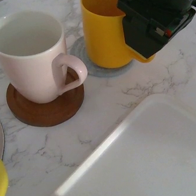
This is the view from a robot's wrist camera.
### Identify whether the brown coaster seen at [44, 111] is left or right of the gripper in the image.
left

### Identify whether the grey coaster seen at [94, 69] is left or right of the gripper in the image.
left

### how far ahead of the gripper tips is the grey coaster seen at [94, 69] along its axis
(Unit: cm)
27.8

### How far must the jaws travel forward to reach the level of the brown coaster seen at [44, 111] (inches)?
7.7

